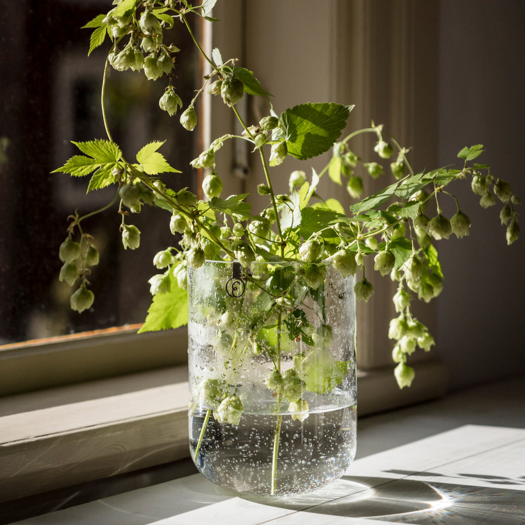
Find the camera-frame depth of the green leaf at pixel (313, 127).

92.1cm

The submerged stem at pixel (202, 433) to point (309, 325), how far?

15.2cm

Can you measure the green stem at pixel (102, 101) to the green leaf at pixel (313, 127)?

19.5cm

